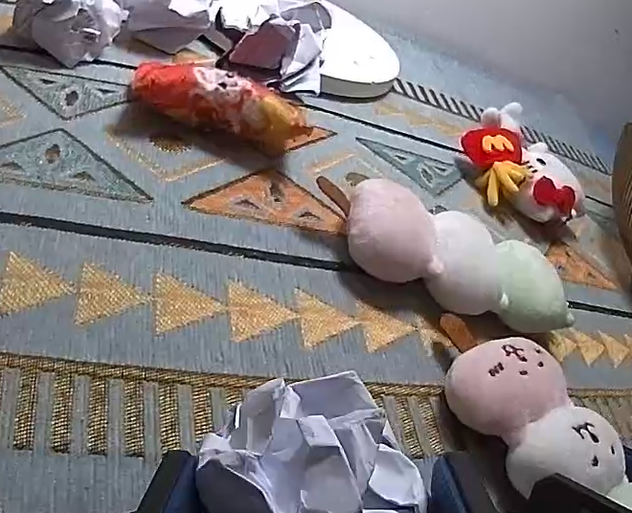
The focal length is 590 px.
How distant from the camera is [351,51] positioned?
1.265ft

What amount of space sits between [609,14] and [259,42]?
43.8 centimetres

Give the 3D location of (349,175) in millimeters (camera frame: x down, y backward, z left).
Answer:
(-42, -300, -17)

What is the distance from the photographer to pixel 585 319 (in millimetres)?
303

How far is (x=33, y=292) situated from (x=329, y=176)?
0.161 metres

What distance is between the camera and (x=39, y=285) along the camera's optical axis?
17.4 cm

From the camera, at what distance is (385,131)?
0.355m

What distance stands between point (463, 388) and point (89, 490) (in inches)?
5.07

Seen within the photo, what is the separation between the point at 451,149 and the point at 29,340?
297mm

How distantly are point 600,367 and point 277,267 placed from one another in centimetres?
17.9

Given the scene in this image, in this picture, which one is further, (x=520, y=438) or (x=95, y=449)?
(x=520, y=438)

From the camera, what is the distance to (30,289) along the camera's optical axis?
0.564 feet

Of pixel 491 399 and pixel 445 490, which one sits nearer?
pixel 445 490

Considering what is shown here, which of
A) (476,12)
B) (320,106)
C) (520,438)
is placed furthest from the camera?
(476,12)

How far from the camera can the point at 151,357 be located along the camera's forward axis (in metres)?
0.174

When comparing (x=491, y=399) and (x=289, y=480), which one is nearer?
(x=289, y=480)

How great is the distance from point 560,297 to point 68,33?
263mm

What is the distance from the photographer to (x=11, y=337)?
0.157 m

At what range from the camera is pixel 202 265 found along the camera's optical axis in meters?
0.211

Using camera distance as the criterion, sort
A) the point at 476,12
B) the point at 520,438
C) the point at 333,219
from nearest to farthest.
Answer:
the point at 520,438
the point at 333,219
the point at 476,12

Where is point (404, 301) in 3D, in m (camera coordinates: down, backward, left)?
(0.018, -0.245, -0.037)

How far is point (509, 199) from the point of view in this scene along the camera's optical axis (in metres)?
0.349

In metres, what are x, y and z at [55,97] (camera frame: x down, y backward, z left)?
(-0.076, -0.247, 0.120)
